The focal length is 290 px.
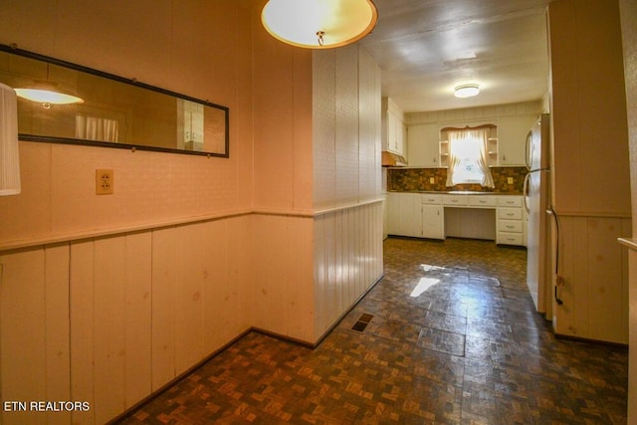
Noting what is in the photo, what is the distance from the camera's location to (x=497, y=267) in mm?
3961

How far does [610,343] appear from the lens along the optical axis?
6.79 feet

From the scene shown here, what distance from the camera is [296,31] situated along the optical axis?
43.2 inches

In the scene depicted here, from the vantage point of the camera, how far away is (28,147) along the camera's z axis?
110 centimetres

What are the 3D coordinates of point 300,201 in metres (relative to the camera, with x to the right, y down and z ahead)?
(-0.13, -0.08, 2.05)

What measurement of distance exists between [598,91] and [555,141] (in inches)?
16.2

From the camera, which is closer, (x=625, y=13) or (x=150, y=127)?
(x=625, y=13)

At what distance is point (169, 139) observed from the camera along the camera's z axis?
5.31 ft

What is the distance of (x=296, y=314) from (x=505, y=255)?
4.01 m

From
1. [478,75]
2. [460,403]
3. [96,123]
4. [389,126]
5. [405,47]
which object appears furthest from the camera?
[389,126]

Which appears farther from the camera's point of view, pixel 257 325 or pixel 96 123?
pixel 257 325

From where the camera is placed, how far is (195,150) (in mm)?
1771

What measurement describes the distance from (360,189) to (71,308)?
7.55ft

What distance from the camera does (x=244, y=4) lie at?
2078 mm

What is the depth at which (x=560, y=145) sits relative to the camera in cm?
216

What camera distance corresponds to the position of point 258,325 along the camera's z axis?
2.27 m

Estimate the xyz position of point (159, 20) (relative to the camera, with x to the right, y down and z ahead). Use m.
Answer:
(-0.85, -1.03, 1.54)

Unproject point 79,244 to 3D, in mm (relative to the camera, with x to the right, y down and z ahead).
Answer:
(-1043, 139, 1253)

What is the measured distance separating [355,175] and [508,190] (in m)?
4.42

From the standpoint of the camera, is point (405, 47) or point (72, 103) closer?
point (72, 103)

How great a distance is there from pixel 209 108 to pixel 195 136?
228 millimetres

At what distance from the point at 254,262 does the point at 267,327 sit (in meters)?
0.52

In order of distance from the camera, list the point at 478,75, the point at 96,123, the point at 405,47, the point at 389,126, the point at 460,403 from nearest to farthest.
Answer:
the point at 96,123, the point at 460,403, the point at 405,47, the point at 478,75, the point at 389,126
